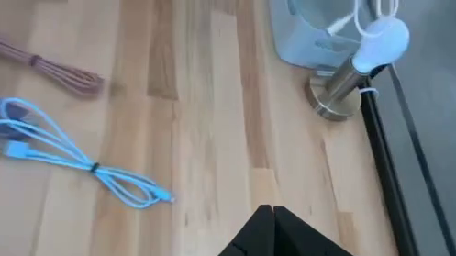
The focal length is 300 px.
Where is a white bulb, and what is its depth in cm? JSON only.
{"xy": [383, 47], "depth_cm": 38.6}
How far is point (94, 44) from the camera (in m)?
0.373
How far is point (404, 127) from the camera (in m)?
2.056
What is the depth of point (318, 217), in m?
0.403
